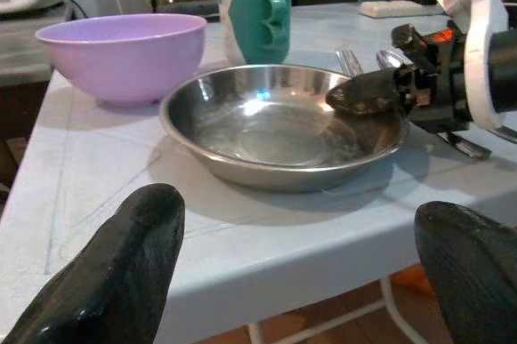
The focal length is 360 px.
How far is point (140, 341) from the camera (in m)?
0.072
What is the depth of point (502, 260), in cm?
6.6
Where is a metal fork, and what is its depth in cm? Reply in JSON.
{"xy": [351, 67], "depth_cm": 35.7}
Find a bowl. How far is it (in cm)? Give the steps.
Position in the image: (125, 60)
Endpoints: (54, 65), (201, 55)
Span in the image = √((201 − 54)² + (65 − 55)²) = 147 px
Physical span ≈ 11.8 cm
Distance = focal length × physical span / span in the image = 360 × 11.8 / 147 = 28.9 cm
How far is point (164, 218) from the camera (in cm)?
8.3
